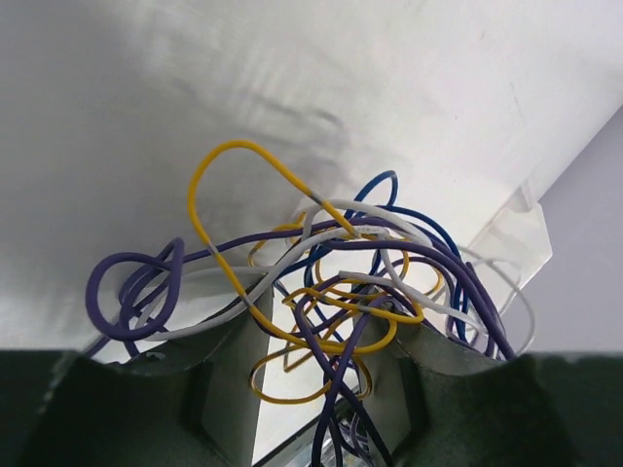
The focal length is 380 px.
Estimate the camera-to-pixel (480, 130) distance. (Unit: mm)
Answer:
Its depth is about 212mm.
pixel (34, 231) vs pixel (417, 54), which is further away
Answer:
Pixel (417, 54).
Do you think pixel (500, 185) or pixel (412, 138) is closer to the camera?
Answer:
Going with pixel (412, 138).
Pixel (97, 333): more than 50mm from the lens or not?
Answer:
yes
